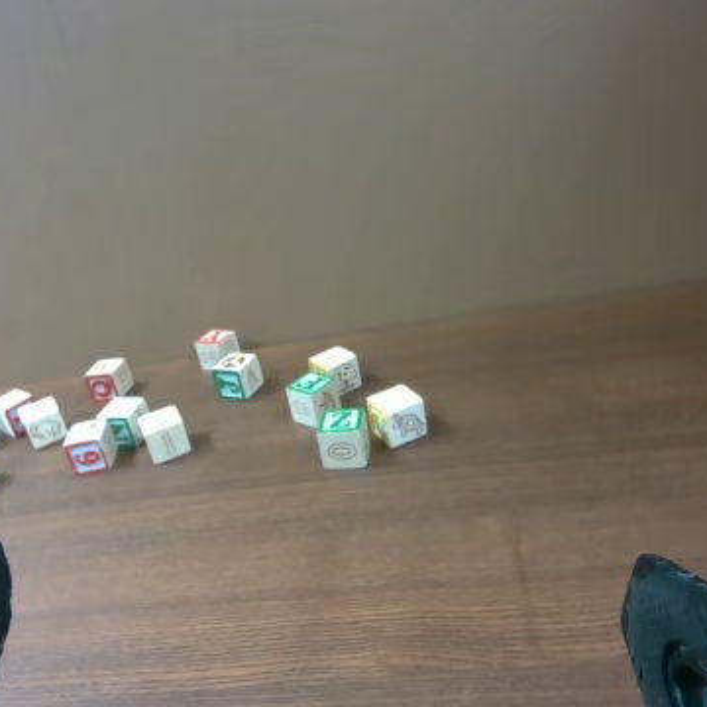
<question>How far ahead along the tool axis is the mostly plain white cube at (163,431) from the TCP?</question>
<answer>337mm</answer>
<question>So is the mostly plain white cube at (163,431) left of the fingers, or right of them?</question>
<answer>left</answer>
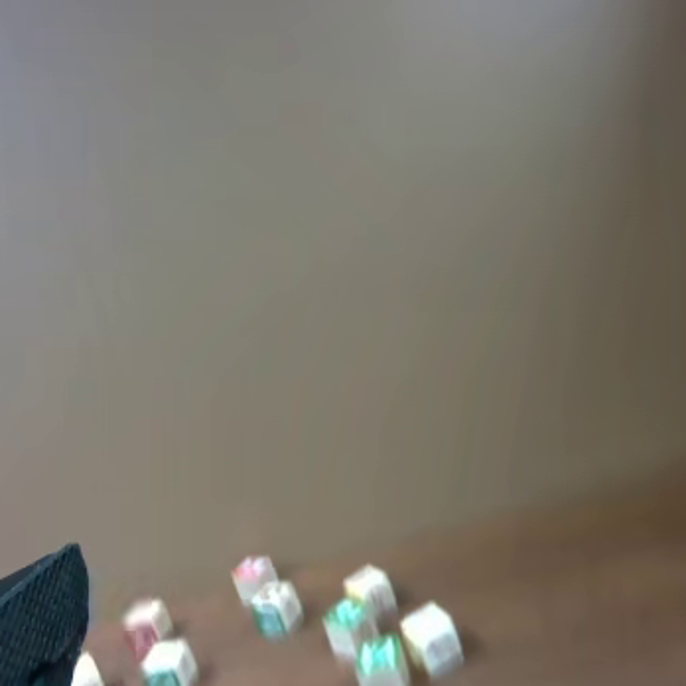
<question>How far ahead along the tool axis is the dog cube at (428,629) from the TCP?</question>
<answer>264mm</answer>
<question>So is the dog cube at (428,629) left of the fingers, or right of them?</question>
<answer>right</answer>
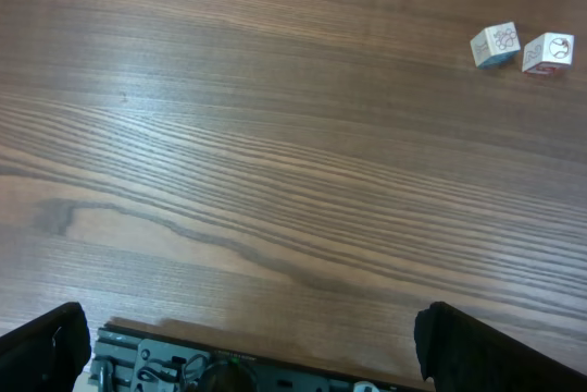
<question>How far ahead along the tool axis is the dog cube at (495,45) from the TCP?</question>
<answer>321mm</answer>
<question>So is the dog cube at (495,45) left of the fingers, or right of them?</question>
<answer>right</answer>
